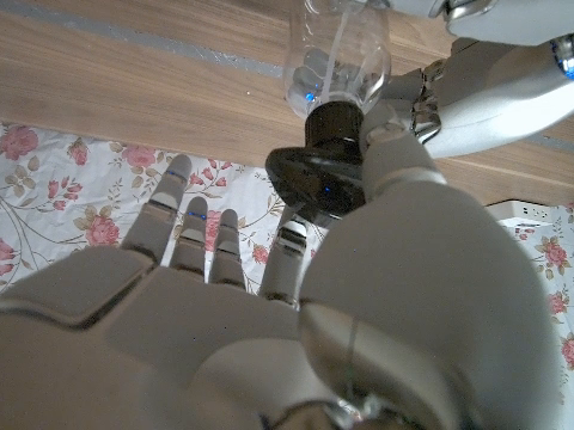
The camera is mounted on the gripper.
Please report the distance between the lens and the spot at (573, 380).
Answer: 79.2 centimeters or so.
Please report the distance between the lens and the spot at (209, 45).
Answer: 29.8 centimeters or so.
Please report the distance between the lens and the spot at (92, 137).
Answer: 47.4 centimeters or so.
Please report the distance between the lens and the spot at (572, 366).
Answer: 79.9 centimeters or so.
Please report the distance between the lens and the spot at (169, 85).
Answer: 35.1 centimeters or so.
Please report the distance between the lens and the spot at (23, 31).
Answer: 27.0 centimeters or so.
